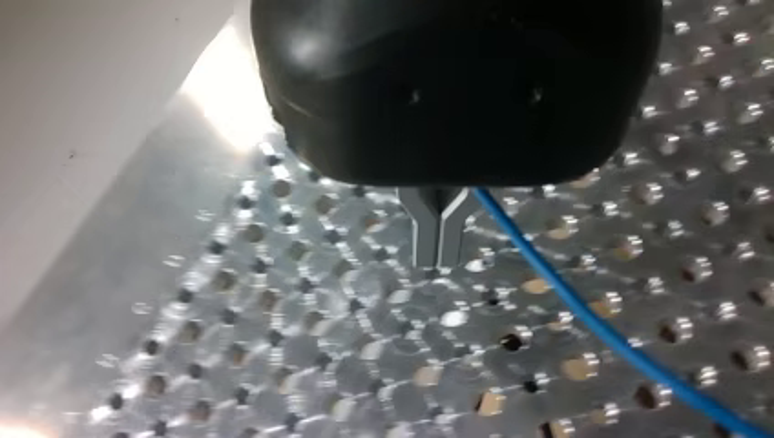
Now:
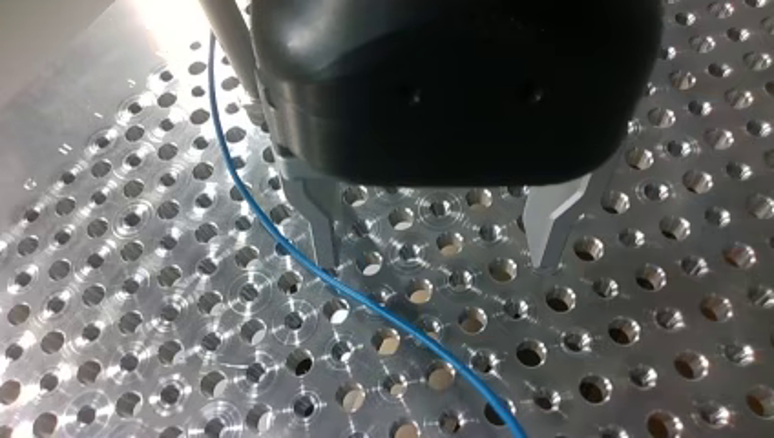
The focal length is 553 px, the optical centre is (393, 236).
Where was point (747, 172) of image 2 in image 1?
out of view
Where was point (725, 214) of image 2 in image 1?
out of view
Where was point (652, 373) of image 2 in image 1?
out of view
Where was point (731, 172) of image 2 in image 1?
out of view
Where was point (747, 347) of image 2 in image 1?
out of view
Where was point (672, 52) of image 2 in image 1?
out of view
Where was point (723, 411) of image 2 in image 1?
out of view
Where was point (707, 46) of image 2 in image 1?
out of view
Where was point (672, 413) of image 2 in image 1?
out of view
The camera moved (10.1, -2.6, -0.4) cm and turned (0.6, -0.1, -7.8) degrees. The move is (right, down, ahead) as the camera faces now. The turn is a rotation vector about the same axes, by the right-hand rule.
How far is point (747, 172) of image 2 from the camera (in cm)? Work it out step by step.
In image 1: out of view, so can't triangulate
Depth: about 18.4 cm
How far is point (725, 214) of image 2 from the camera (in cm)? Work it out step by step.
In image 1: out of view, so can't triangulate
Depth: about 17.8 cm
